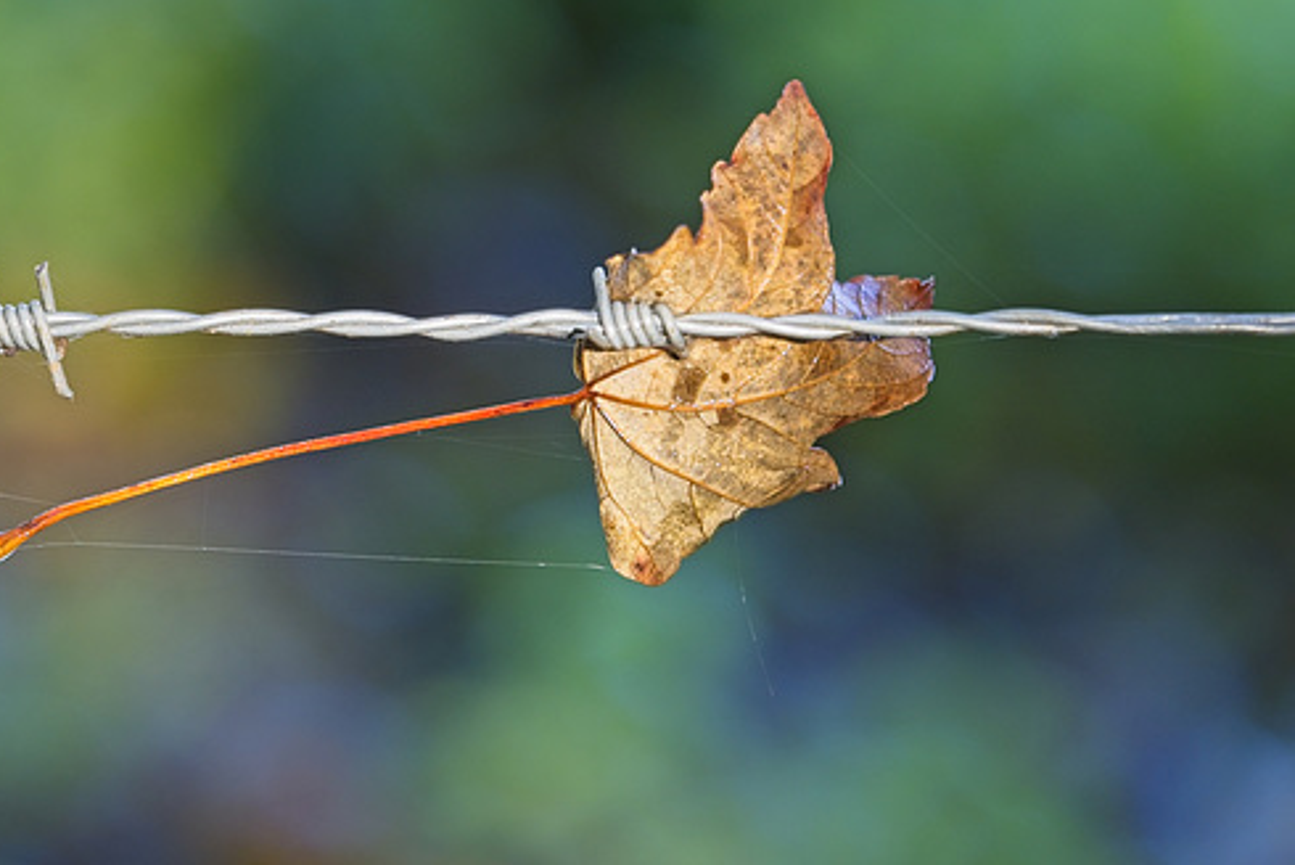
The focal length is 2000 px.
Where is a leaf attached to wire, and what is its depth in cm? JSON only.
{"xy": [738, 384], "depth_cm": 26.7}
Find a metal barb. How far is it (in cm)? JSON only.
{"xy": [19, 329], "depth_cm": 26.0}
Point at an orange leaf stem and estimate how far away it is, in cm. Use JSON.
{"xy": [260, 456], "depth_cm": 26.6}
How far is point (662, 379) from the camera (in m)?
0.268
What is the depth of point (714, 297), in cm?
26.3
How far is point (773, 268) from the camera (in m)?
0.261
